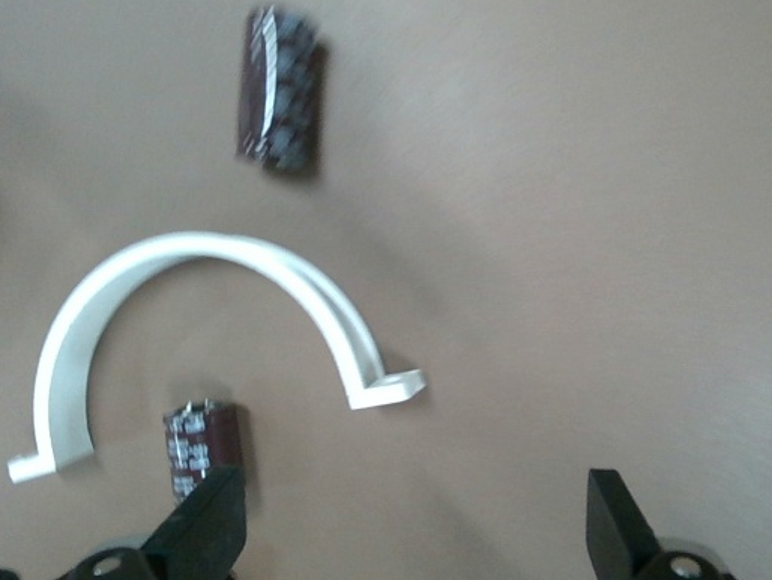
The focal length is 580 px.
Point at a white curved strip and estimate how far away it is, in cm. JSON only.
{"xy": [62, 431], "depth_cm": 27.4}
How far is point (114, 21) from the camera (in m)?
0.279
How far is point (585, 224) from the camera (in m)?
0.249
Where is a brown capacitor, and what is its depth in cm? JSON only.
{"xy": [202, 431], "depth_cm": 25.0}
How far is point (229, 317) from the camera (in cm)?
27.6
